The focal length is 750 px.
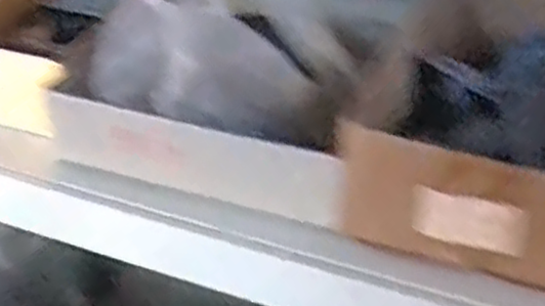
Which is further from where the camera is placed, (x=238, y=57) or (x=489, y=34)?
(x=489, y=34)

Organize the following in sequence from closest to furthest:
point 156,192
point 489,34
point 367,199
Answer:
point 367,199
point 156,192
point 489,34

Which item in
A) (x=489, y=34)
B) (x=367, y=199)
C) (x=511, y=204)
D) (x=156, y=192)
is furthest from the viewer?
(x=489, y=34)

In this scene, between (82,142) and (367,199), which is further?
(82,142)

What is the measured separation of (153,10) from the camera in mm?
549

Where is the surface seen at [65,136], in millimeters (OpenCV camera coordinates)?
(-161, -13, 589)

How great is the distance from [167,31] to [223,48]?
4.5cm

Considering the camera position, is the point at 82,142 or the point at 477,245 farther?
the point at 82,142

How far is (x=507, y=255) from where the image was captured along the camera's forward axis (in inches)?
18.57

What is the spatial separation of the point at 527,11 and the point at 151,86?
0.332 m

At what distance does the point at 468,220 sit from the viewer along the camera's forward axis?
47.0 cm

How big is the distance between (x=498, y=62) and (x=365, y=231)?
0.200 meters

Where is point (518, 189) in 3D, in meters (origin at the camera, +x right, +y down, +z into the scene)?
(0.147, 0.022, 0.440)

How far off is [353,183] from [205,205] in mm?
110

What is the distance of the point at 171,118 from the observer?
52.7cm

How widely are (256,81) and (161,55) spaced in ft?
0.247

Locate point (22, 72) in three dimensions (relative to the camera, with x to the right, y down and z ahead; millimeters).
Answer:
(-215, -70, 655)

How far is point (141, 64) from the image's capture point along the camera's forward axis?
557 mm

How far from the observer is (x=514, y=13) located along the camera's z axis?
64.1cm

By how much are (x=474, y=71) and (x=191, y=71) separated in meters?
0.231

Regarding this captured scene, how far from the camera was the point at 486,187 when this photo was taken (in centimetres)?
44.9

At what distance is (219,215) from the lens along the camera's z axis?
0.529 meters

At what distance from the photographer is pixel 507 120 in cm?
58.1
